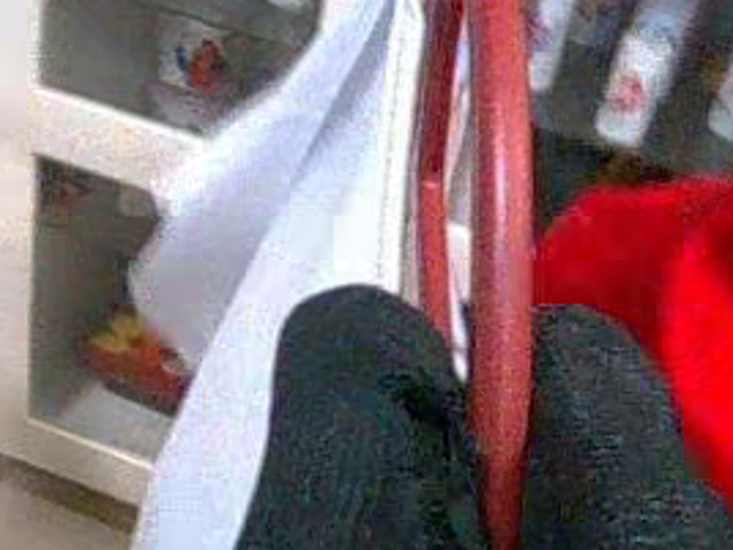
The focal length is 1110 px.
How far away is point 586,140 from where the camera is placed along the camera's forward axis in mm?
814

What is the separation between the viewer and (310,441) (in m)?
0.07

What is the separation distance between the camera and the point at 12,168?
951 mm

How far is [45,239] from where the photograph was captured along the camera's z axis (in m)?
1.00

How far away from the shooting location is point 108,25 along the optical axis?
3.081 feet

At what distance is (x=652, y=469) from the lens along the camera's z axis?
0.07m

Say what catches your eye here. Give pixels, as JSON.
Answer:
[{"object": "red hanger", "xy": [499, 154]}]

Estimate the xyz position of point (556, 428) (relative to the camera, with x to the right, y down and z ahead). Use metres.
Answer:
(0.013, 0.010, 0.074)

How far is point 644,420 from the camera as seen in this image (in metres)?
0.07

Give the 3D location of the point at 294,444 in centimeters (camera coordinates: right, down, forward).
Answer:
(-0.5, 1.1, 7.1)

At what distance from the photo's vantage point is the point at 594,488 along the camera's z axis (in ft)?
0.22
